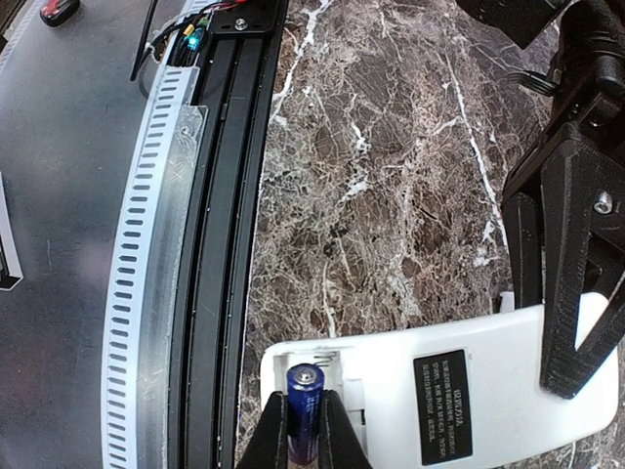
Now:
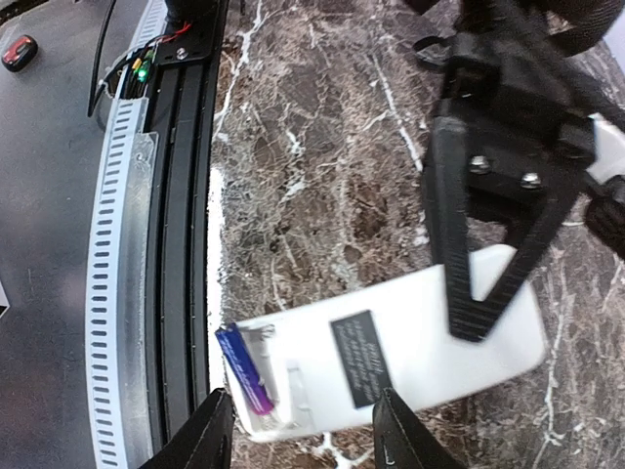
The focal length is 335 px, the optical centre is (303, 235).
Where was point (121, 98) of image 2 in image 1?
[168, 64]
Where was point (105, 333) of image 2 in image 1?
[128, 322]
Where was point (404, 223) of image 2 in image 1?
[466, 240]
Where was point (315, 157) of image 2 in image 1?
[381, 157]
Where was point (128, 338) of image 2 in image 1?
[153, 331]
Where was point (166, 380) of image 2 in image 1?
[191, 381]
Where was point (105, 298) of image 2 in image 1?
[132, 283]
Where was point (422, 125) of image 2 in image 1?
[492, 138]
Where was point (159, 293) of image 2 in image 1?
[193, 285]
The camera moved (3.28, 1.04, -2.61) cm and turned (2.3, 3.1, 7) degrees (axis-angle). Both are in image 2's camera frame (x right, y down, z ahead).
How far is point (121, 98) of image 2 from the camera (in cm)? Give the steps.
Same point in image 1: (168, 64)
Lens distortion: too large to triangulate
Depth by eye ≈ 33.7 cm
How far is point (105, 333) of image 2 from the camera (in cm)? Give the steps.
Same point in image 1: (128, 322)
Lens distortion: too large to triangulate
Depth by eye ≈ 26.7 cm
